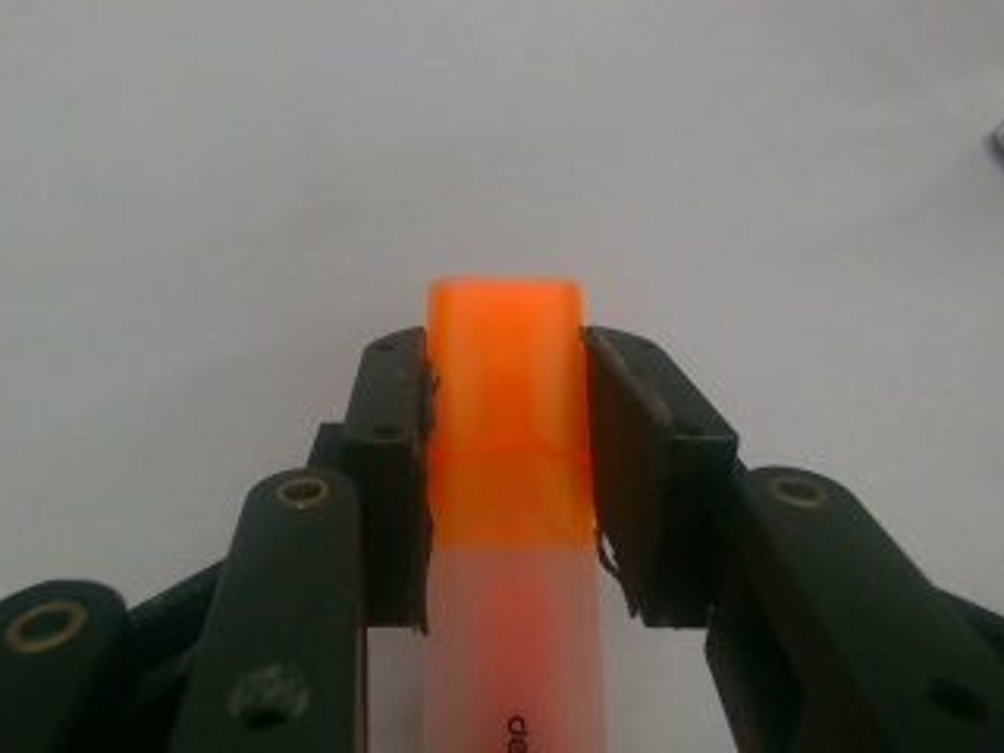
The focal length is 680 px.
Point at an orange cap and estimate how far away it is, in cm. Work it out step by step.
Pixel: (506, 447)
Endpoints: (509, 280), (509, 544)
Apparent span = 544 - 280 = 264 px
Real span ≈ 4.0 cm
Depth = focal length × real span / apparent span = 680 × 4.0 / 264 = 10.3 cm
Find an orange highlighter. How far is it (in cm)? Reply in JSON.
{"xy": [512, 698], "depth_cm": 8.6}
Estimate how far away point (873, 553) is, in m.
0.06
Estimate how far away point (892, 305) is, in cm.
16.0
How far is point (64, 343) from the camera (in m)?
0.14
